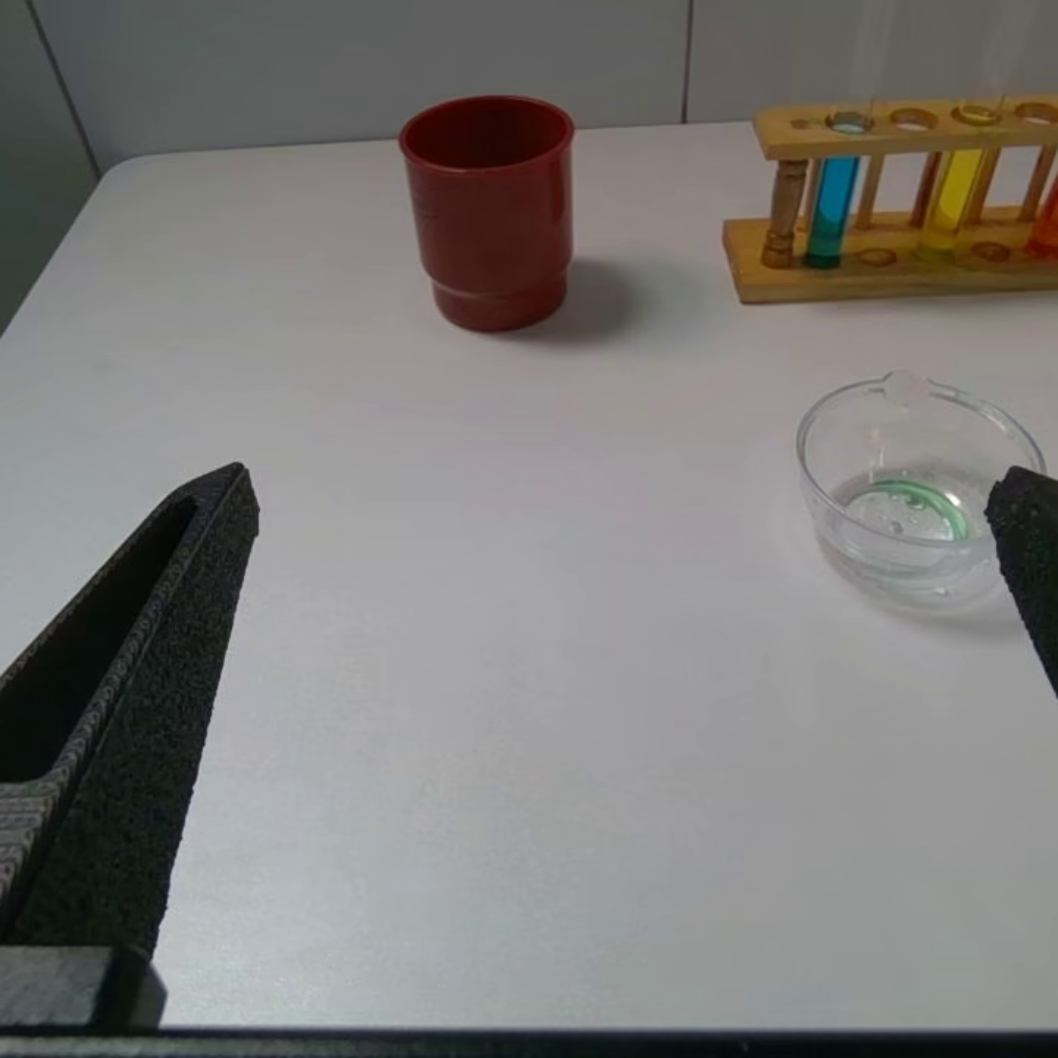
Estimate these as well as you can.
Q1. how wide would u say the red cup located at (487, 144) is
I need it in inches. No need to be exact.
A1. 3 in

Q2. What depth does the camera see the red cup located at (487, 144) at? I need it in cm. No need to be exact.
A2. 48 cm

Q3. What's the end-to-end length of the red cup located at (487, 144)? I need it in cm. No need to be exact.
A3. 11 cm

